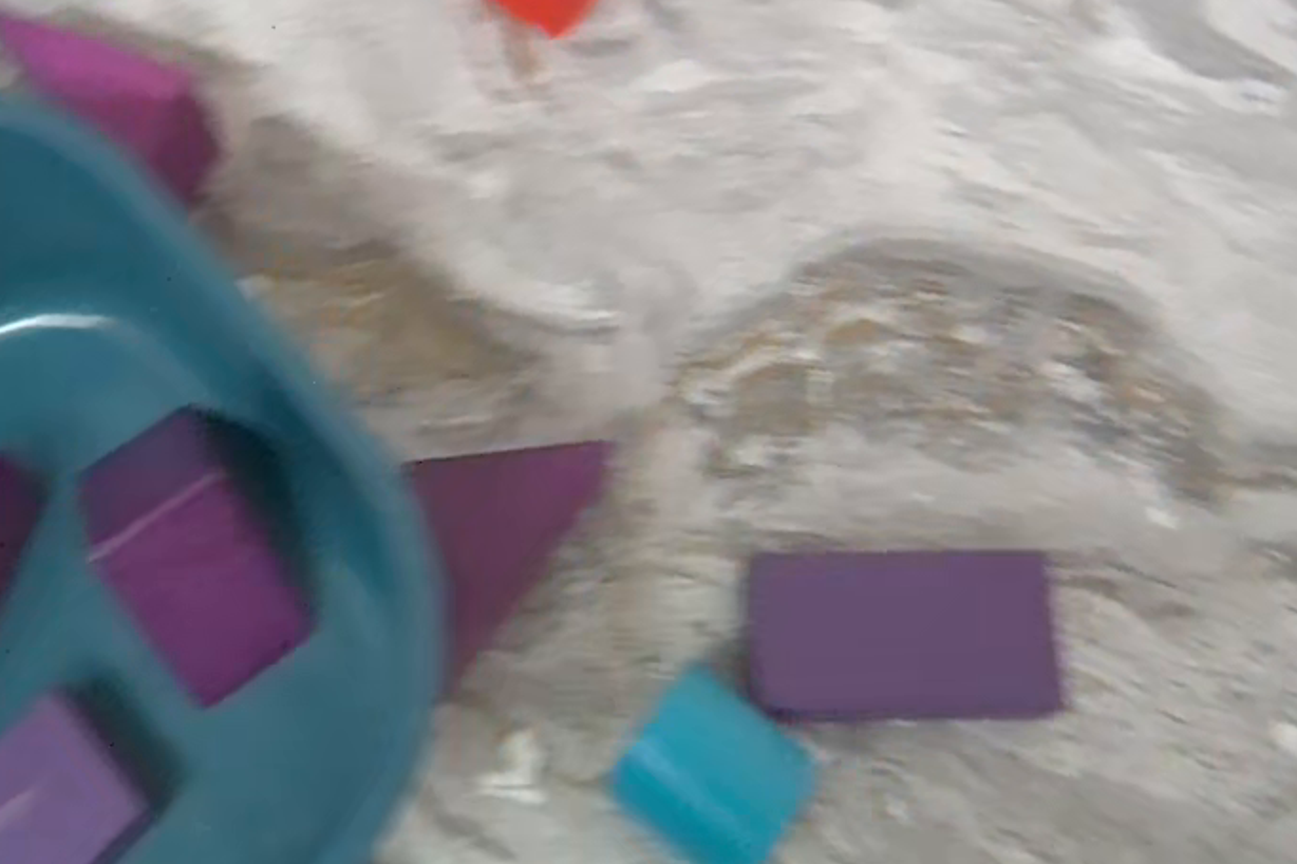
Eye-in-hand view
Depth of the purple brick at x=885, y=638 from the viewer? Give it in centimetres. Reply in plain English. -> I'd estimate 25.2 cm.
How long is the purple brick at x=885, y=638 please? Give it in centimetres. Reply in plain English. -> About 6.1 cm, I think.
